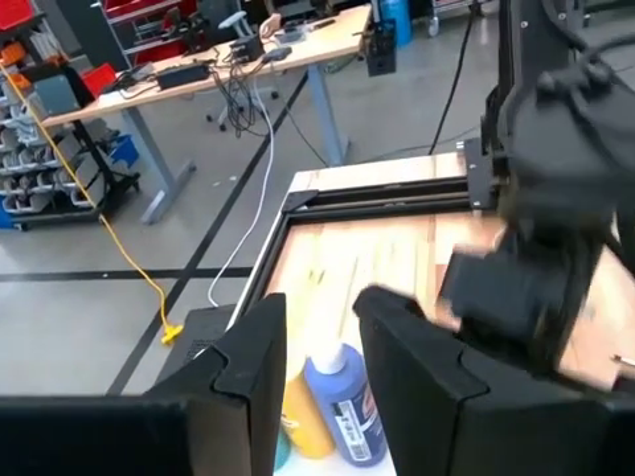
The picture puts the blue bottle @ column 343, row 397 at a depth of 0.35 m.
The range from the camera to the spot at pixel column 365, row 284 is 0.61 m.
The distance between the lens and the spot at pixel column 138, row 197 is 2.94 m.
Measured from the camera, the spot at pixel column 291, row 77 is 4.00 m away.
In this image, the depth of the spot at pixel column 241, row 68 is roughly 1.95 m.
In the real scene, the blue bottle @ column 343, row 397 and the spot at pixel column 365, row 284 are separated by 0.28 m, point to point.
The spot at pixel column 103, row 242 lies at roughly 2.58 m from the camera.
